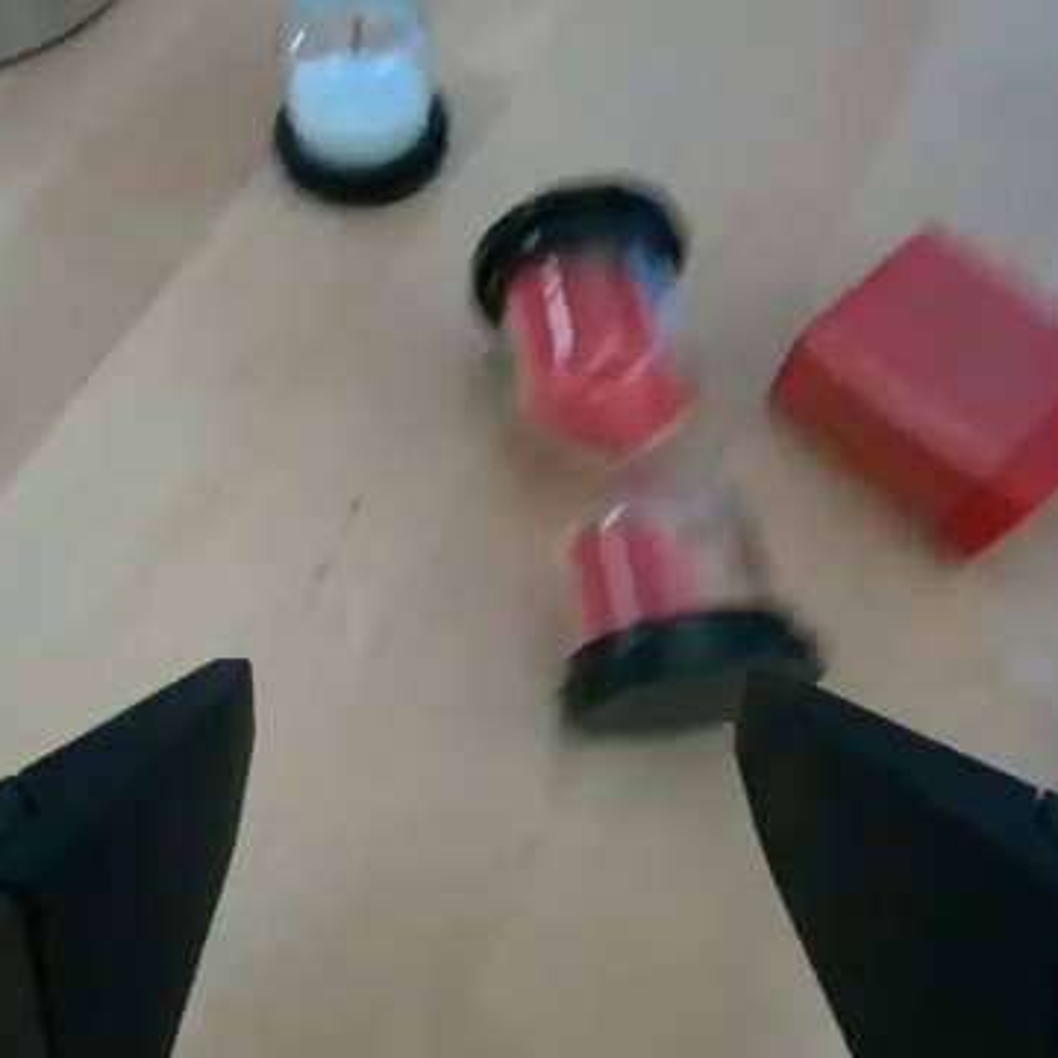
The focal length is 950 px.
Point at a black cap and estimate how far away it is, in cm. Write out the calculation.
Pixel: (650, 677)
Edges: (567, 684), (818, 654)
Size in pixels = sqrt((818 - 567)^2 + (684 - 654)^2) = 253 px
True size ≈ 4.3 cm
Depth = focal length * true size / size in pixels = 950 * 4.3 / 253 = 16.1 cm
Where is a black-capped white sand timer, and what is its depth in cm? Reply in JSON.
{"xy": [365, 104], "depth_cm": 23.0}
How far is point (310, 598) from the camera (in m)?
0.202
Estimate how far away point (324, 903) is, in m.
0.177
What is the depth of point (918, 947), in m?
0.073
